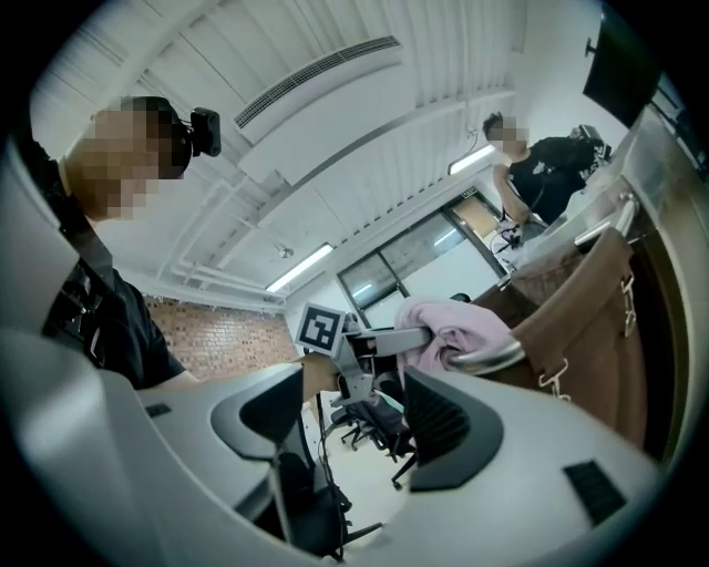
Determine whether the surface at [411, 326] is positioned farther from the camera than the surface at [202, 234]. True or false?
false

The surface at [274, 248]: less than 100 centimeters from camera? True or false?
false

Which is closest to the camera between the surface at [216, 241] and the surface at [243, 282]?
the surface at [216, 241]

Figure out whether the surface at [326, 150] or the surface at [372, 281] is nearer the camera.
the surface at [326, 150]

